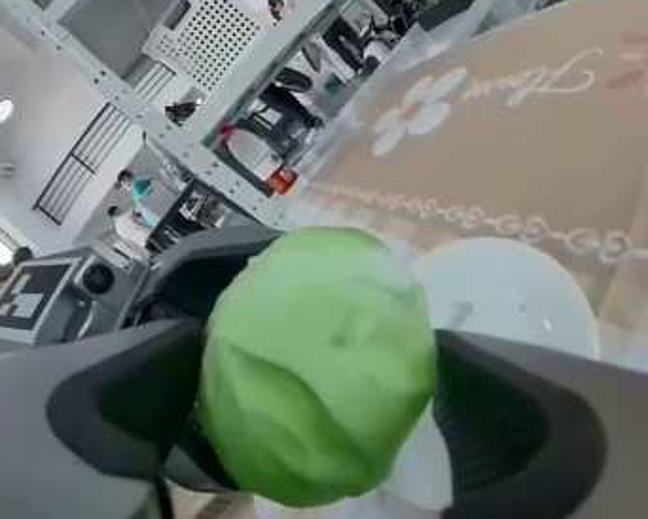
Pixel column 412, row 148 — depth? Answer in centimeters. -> Approximately 32.4 centimeters.
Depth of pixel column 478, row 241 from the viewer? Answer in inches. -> Approximately 7.1 inches.
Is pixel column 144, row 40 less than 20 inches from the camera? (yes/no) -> No.
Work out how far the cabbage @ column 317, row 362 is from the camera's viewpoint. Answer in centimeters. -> Approximately 6.4 centimeters.
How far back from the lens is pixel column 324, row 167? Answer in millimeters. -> Approximately 541 millimeters.
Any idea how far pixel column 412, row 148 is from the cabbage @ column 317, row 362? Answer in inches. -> Approximately 12.7 inches.
